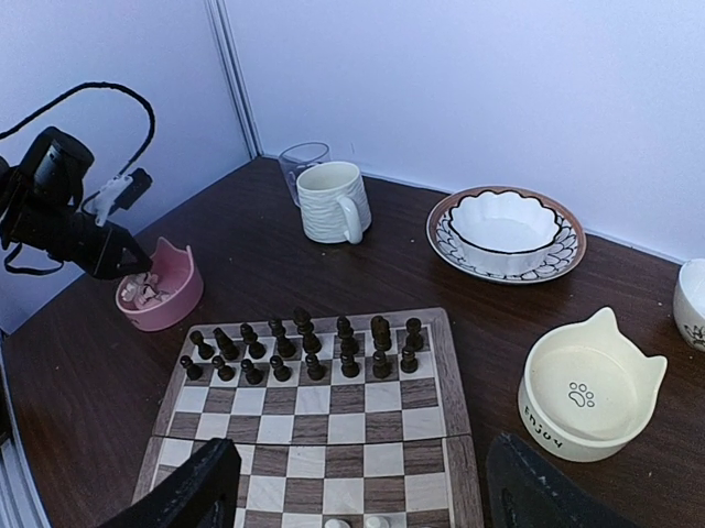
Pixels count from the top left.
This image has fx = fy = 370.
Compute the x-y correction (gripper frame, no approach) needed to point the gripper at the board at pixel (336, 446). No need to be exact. Left by 2 cm; down by 16 cm
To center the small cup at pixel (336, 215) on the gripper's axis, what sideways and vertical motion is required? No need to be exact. Left by 3 cm; down by 6 cm
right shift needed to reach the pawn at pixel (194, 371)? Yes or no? No
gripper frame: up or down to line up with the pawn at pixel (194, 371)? Down
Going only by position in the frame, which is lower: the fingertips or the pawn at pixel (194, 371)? The fingertips
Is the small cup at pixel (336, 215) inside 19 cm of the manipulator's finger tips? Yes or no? No
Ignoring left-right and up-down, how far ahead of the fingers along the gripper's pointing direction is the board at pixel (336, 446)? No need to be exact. 13 cm
